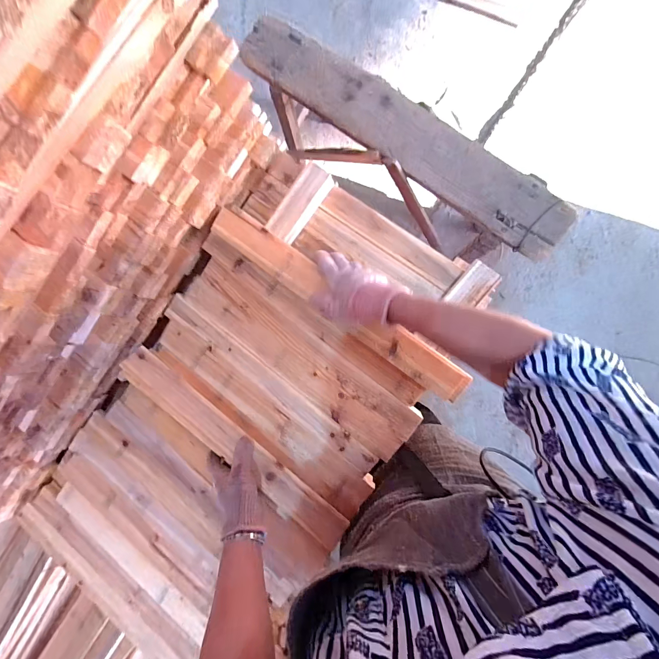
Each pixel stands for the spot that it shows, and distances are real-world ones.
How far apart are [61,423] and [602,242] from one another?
1.74 meters

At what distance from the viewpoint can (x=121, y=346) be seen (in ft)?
1.87

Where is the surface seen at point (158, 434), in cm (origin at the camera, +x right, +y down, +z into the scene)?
(-34.2, 21.2, 62.1)

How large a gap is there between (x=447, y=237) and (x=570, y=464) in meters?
1.12

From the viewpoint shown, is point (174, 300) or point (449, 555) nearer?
point (449, 555)

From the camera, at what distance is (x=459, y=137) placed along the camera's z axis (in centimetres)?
80.6

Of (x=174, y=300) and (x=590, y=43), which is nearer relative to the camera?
(x=174, y=300)

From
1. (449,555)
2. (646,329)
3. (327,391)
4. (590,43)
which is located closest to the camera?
(449,555)

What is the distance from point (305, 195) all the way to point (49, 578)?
3.871ft

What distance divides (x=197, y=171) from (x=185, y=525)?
66.1 cm

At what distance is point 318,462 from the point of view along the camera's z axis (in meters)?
0.57

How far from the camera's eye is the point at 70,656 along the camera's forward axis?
0.87 m

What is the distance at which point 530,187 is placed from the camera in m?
0.76

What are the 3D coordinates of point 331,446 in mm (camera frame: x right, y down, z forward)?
(3, 213, 562)

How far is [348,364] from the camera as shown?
55.1cm

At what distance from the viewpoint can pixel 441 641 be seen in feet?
0.51

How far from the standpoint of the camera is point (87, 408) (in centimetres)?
63.0

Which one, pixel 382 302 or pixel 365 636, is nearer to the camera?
pixel 365 636

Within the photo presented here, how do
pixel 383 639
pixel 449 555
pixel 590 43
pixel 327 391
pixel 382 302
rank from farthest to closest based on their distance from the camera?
pixel 590 43 → pixel 327 391 → pixel 382 302 → pixel 449 555 → pixel 383 639

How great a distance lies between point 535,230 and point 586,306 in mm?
651

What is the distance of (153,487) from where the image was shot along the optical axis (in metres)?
0.62

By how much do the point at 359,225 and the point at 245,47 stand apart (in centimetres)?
72.6

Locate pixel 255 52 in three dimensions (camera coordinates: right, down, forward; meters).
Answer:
(-0.207, -0.773, 0.863)
